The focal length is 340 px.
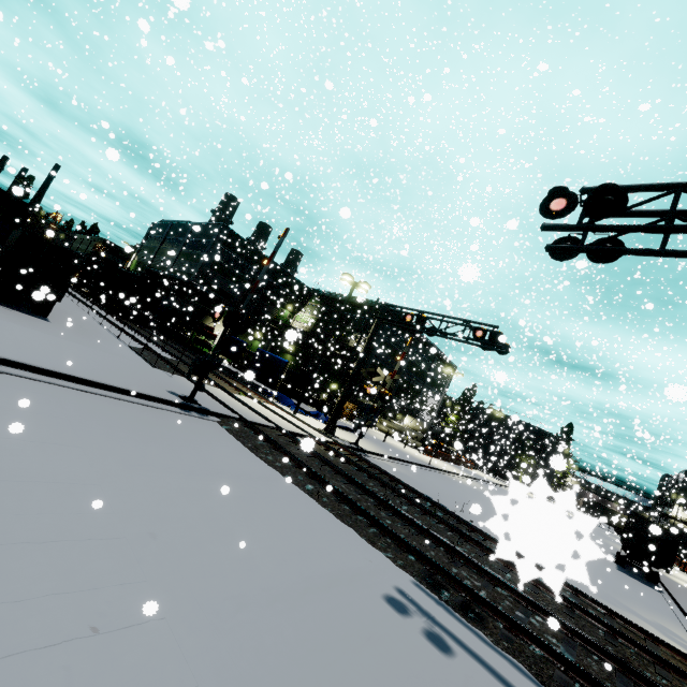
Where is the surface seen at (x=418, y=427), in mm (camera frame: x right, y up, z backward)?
(10595, -11967, -48781)

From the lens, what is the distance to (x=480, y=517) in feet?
58.4

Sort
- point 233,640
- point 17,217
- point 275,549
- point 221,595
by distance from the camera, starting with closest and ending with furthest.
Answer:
point 233,640, point 221,595, point 275,549, point 17,217

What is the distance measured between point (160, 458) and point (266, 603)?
4297 millimetres

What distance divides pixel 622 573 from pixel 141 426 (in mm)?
27776

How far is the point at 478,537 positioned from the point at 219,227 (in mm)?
41013

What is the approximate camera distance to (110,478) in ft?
19.3

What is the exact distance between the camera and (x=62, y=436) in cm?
656

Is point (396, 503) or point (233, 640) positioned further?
point (396, 503)

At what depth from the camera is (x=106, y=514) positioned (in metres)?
4.91

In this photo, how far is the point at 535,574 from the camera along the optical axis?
1.69ft

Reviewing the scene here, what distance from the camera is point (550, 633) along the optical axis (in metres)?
7.54

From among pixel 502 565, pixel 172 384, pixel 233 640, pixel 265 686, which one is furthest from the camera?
pixel 172 384

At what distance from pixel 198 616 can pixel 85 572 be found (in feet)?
4.37

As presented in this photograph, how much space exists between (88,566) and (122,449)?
369cm

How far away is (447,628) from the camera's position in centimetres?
602

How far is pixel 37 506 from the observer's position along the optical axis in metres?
4.46

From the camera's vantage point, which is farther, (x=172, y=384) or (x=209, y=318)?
(x=209, y=318)

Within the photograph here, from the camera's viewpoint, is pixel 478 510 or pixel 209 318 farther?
pixel 209 318

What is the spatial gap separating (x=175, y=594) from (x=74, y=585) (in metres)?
1.05

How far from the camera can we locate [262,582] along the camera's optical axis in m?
4.98

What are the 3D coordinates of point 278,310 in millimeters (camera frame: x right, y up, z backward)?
(-9506, 4792, -50281)

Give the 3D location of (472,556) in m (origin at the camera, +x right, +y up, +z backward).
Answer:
(4.04, -6.65, -10.72)
